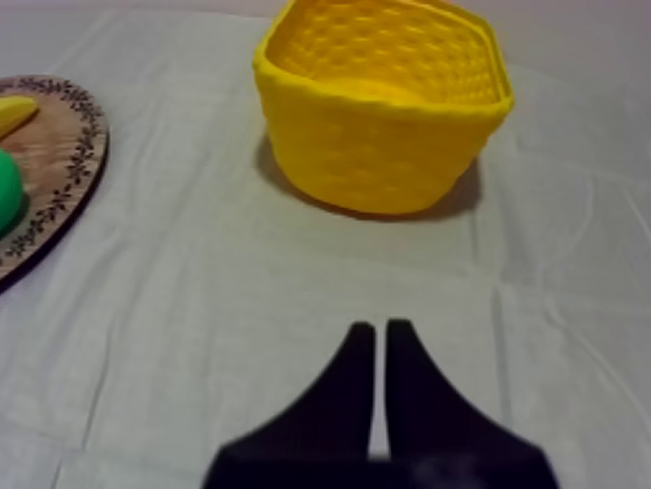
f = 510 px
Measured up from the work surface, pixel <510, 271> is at 0 cm.
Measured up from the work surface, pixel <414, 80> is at 2 cm.
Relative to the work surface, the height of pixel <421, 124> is 9 cm.
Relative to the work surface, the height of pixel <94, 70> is 0 cm.
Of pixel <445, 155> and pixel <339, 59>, pixel <445, 155> is higher.
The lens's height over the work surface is 26 cm.
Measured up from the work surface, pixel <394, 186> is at 4 cm.
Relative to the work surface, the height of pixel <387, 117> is 10 cm.
